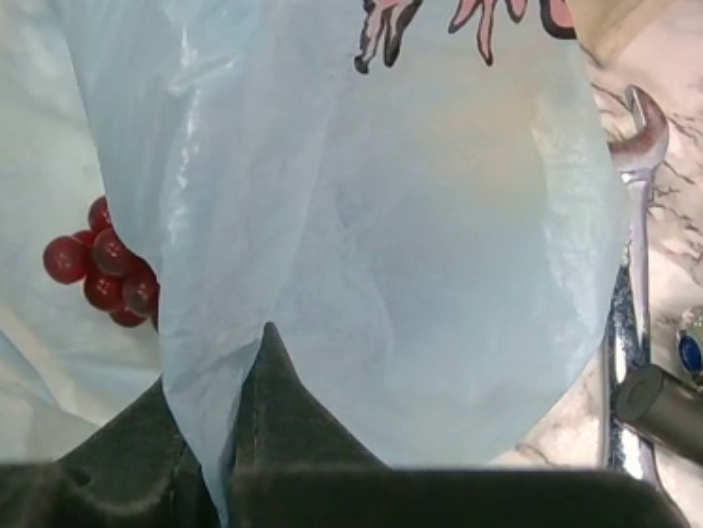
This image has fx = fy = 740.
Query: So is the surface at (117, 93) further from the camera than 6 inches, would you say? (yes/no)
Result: No
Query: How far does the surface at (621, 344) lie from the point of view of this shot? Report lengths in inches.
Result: The scene depth at the surface at (621, 344) is 13.3 inches.
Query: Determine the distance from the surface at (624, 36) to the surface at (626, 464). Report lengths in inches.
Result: The vector from the surface at (624, 36) to the surface at (626, 464) has a length of 7.6 inches.
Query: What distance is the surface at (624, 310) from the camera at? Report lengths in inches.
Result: The scene depth at the surface at (624, 310) is 13.4 inches.
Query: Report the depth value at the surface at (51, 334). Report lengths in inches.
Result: The distance between the lens and the surface at (51, 334) is 13.6 inches.
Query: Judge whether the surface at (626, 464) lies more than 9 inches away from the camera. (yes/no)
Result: Yes
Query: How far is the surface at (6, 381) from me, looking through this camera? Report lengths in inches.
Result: The surface at (6, 381) has a depth from the camera of 13.5 inches.
